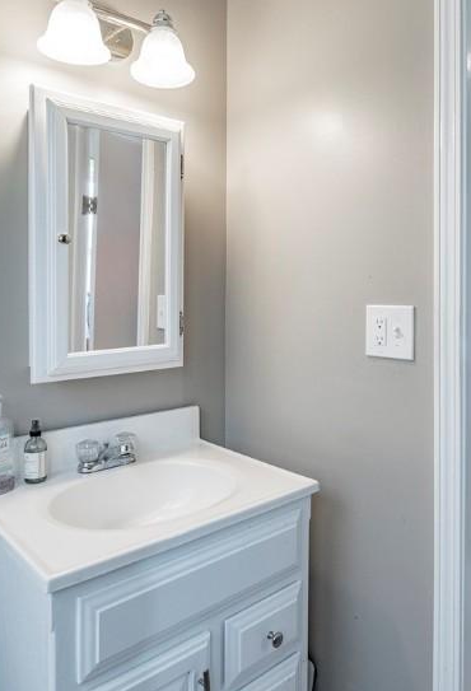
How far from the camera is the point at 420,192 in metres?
1.19

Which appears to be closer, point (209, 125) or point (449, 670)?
point (449, 670)

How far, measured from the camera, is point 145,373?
1559mm

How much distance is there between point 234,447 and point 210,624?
27.1 inches

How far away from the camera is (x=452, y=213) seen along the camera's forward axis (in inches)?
44.1

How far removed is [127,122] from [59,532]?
99cm

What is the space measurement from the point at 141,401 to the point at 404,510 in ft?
2.49

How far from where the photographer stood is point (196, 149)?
5.39 feet

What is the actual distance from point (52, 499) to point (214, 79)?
4.23ft

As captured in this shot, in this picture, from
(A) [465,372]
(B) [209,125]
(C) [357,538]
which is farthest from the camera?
(B) [209,125]

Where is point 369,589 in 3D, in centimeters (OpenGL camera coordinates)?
(33, -61, -133)

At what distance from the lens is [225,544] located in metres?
1.11

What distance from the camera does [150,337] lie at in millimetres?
1502

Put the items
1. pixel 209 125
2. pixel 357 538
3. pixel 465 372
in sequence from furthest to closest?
pixel 209 125
pixel 357 538
pixel 465 372

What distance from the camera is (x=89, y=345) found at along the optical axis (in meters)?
1.38

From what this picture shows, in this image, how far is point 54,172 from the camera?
4.23ft

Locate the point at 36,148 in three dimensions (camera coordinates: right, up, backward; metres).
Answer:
(-0.45, 0.45, -1.27)

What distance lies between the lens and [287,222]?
1.52 m

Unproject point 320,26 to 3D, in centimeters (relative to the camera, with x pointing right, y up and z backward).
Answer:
(22, 82, -141)

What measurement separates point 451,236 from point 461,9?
457mm

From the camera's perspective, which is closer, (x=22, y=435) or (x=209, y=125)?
(x=22, y=435)

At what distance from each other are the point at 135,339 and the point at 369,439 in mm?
662

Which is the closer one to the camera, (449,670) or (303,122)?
(449,670)
